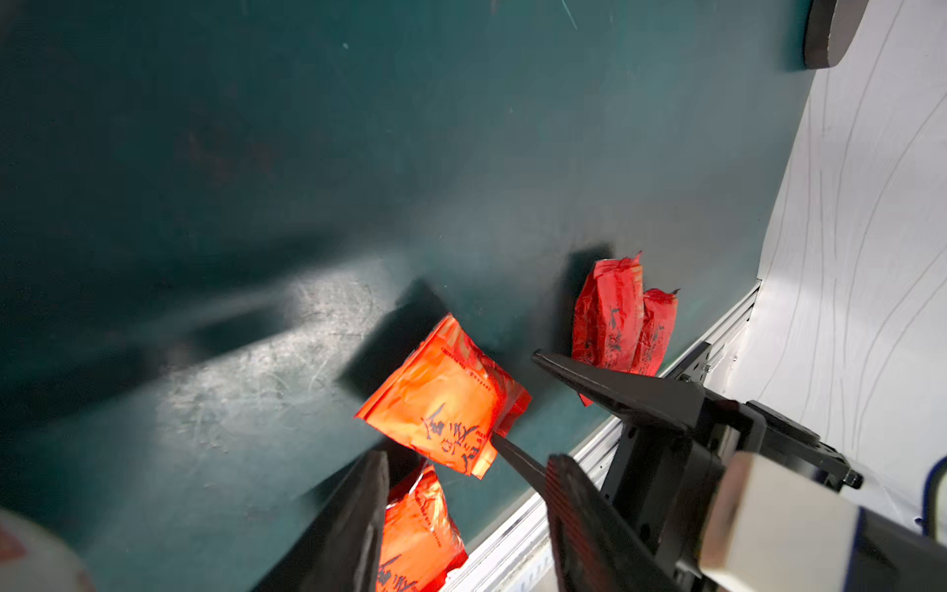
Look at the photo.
Prompt: Measured directly from the gripper's fingertips, is the red tea bag at <449, 399> more than 0.07 m away?
Response: No

Prompt: Using the red sachet at <609, 305> as the origin, is the red tea bag at <449, 399> up or down along the image's vertical axis?
Response: down

Prompt: Say left or right: where is the gripper relative to the red sachet at <609, 305> in the picture?
Response: left

Prompt: Does the red tea bag at <449, 399> lie closer to the camera than the red sachet at <609, 305>, or farther from it?
Response: closer

